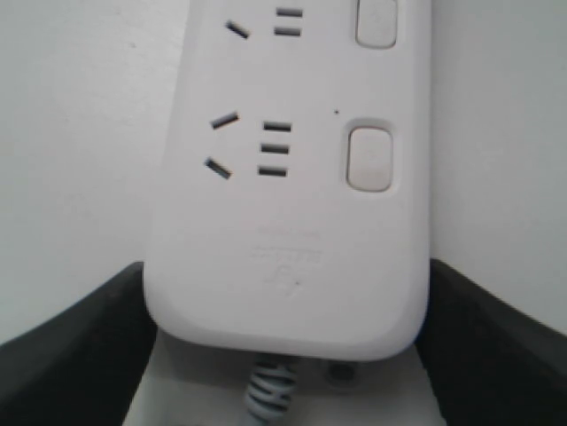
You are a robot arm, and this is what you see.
Q1. Is the switch at (368, 173)'s width bigger than 3 centimeters?
A1. Nope

Q2. What's the distance to the switch at (368, 173) from the camera position in cm? Leave out the unit.
A2. 11

Q3. Compute the norm of the vector from the switch at (368, 173) to the power strip at (290, 237). Report lengths in cm. Leave out the unit.
A3. 3

